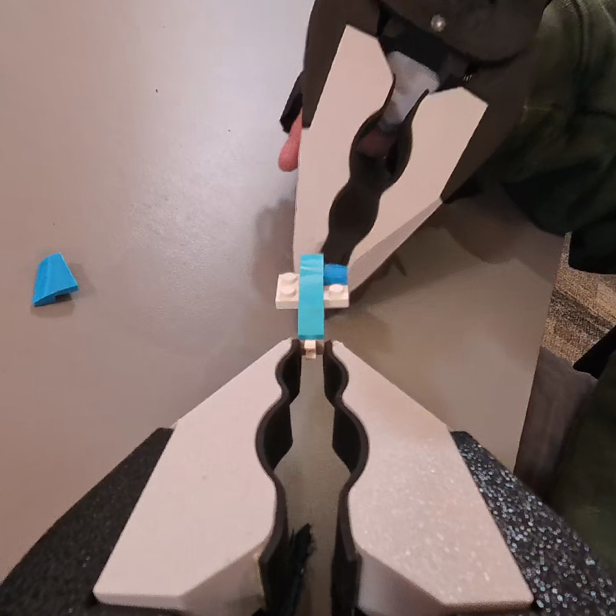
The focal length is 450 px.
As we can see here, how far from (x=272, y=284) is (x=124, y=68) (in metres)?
0.149

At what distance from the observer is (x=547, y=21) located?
0.258 meters

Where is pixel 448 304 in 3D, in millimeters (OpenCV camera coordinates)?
(75, 2, 242)

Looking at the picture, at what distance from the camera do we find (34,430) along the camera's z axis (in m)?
0.134

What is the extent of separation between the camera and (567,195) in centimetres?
30.1

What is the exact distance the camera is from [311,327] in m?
0.138

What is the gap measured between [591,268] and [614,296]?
5.438 feet

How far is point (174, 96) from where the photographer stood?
26.5cm

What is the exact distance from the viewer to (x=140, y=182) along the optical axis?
0.216 m

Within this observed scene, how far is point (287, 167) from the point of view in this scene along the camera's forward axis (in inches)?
8.57

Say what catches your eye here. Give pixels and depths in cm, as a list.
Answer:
- small sub-assembly [311,298]: 14.4 cm

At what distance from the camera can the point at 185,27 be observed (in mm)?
311

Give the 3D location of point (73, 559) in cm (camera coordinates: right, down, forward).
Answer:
(-3.6, 3.9, 6.3)
